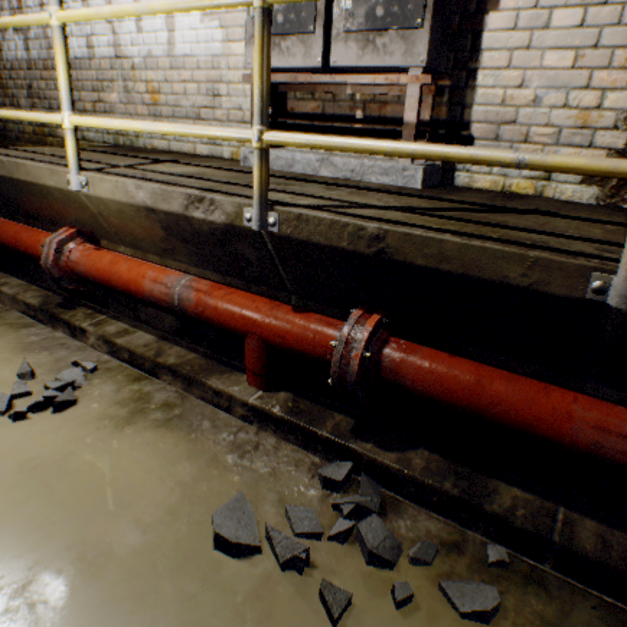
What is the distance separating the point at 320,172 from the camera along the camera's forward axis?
9.34 ft

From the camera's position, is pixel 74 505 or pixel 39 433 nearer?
pixel 74 505

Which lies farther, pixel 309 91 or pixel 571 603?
pixel 309 91

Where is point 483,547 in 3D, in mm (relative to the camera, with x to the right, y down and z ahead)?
(574, 777, 1595)

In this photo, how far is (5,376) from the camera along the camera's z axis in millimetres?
2407

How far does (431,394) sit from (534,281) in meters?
0.54

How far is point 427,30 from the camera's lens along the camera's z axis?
224cm

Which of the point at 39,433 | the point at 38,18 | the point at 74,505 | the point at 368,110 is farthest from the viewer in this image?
the point at 368,110

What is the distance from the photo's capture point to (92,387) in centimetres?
236

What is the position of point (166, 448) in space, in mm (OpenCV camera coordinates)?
(-606, 552, 1970)

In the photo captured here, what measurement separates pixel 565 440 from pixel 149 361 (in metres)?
1.92

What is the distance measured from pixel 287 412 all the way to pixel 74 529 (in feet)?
2.79

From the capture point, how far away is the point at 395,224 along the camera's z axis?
1592mm

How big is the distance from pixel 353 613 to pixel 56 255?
240 centimetres

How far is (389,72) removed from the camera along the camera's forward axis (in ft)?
8.80

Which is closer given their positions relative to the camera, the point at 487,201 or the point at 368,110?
the point at 487,201

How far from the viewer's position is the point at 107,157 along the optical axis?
314 cm

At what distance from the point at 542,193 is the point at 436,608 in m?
2.07

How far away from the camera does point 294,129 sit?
3202 millimetres

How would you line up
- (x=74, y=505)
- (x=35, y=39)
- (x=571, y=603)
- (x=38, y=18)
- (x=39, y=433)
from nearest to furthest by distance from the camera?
1. (x=571, y=603)
2. (x=74, y=505)
3. (x=39, y=433)
4. (x=38, y=18)
5. (x=35, y=39)

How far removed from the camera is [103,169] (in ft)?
8.37

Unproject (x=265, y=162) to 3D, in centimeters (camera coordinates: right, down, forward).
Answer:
(-18, -58, 172)

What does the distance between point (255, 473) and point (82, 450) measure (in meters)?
0.72
